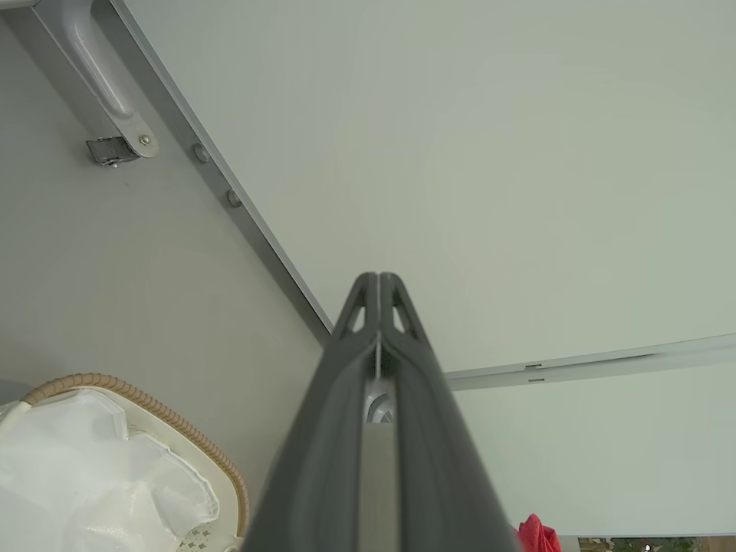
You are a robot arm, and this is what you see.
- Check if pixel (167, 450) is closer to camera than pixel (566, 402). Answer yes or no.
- yes
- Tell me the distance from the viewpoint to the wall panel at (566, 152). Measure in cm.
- 53.2 cm
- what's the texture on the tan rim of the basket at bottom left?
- It has a ridged, rope-like texture.
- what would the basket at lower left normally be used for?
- It's normally used for holding or carrying things.
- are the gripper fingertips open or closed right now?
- Closed
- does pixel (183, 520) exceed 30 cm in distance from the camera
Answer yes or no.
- yes
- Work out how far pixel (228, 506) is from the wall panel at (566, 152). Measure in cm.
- 64.9 cm
